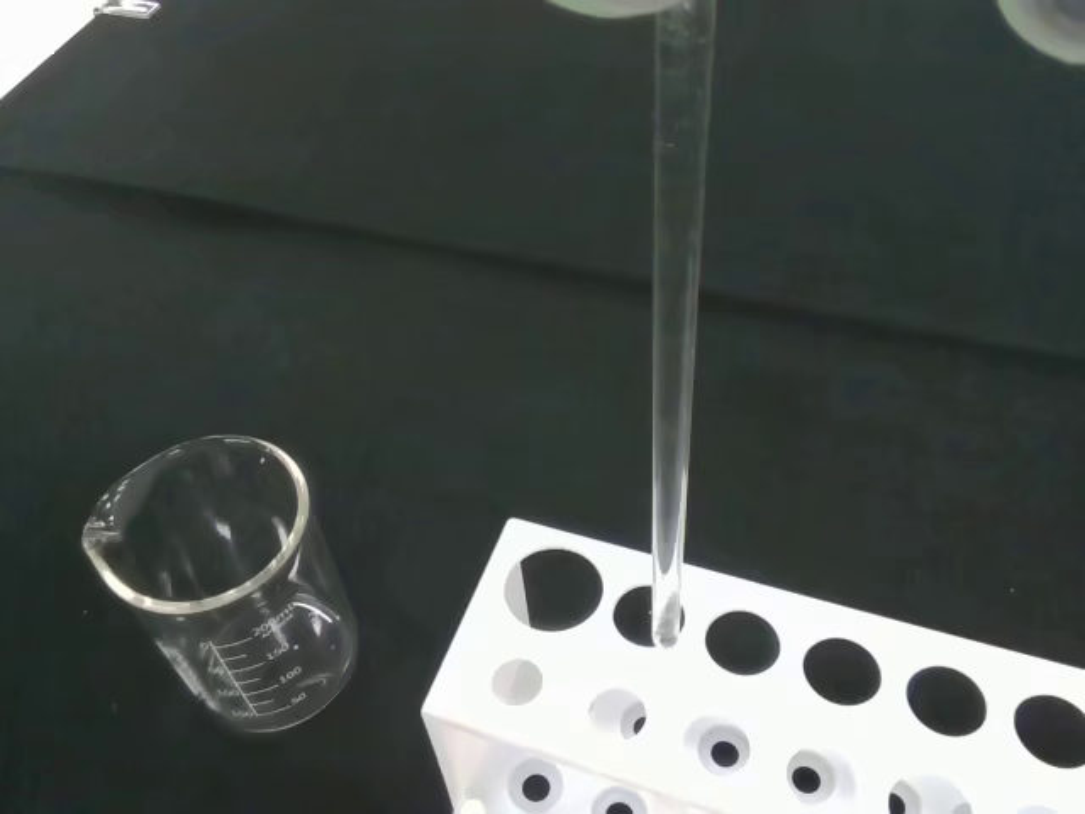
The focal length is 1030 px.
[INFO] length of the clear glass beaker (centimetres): 11.2
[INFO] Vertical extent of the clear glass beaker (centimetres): 9.7
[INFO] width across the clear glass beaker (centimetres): 6.6
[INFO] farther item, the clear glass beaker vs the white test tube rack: clear glass beaker
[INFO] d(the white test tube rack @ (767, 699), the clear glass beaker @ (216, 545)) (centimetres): 20.9
